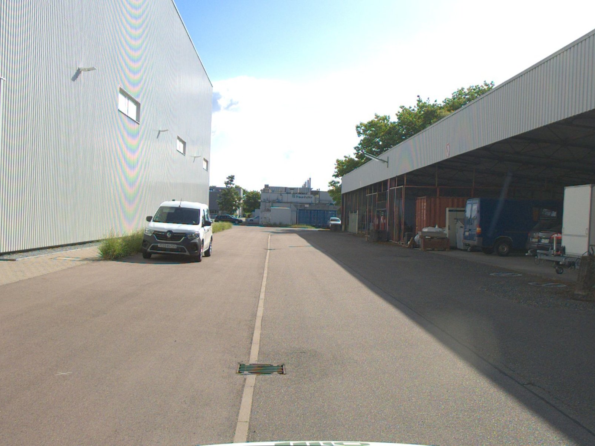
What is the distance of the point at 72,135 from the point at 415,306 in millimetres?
14700

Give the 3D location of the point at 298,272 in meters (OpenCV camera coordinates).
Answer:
(0.03, 1.31, 16.70)

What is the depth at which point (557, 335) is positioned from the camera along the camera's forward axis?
7827 mm

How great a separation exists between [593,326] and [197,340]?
5519 millimetres

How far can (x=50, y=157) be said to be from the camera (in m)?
18.5

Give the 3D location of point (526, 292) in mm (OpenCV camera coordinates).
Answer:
(4668, 1353, 12326)

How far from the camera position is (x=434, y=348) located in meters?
7.14

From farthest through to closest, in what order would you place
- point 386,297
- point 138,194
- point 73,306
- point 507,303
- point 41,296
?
1. point 138,194
2. point 386,297
3. point 507,303
4. point 41,296
5. point 73,306

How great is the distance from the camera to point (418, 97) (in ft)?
250

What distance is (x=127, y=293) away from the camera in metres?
11.2

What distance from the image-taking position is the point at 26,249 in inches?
670

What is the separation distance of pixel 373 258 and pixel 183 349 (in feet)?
51.3

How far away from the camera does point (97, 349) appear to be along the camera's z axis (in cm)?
669

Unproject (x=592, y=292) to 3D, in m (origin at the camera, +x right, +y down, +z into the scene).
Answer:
(5.71, 1.29, 11.72)

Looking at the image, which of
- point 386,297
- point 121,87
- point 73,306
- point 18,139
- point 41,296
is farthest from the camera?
point 121,87

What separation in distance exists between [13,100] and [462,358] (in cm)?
1390

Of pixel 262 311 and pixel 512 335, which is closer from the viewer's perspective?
pixel 512 335

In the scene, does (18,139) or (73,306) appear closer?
(73,306)

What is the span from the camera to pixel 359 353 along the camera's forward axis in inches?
275

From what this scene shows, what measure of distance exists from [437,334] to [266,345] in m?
2.22

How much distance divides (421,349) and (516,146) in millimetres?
26667

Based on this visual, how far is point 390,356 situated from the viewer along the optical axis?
6.69 metres
